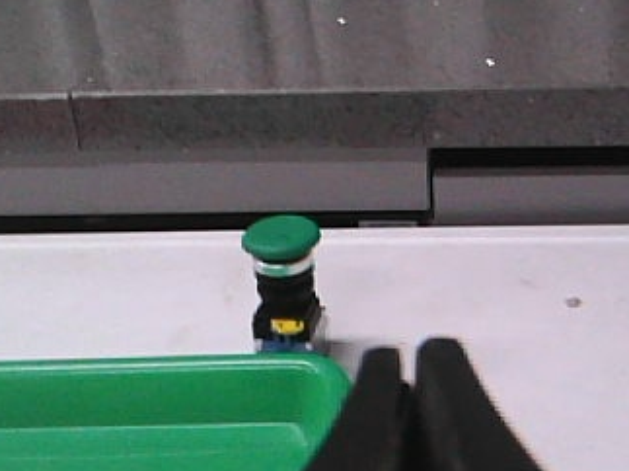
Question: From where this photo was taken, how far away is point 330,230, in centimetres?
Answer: 62.7 cm.

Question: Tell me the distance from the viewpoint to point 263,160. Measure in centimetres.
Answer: 62.5 cm.

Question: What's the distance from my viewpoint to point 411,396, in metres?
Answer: 0.100 m.

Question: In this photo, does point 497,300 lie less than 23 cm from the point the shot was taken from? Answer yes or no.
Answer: No.

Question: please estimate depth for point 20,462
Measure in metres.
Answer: 0.457 m.

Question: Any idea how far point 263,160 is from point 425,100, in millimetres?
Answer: 116 mm.

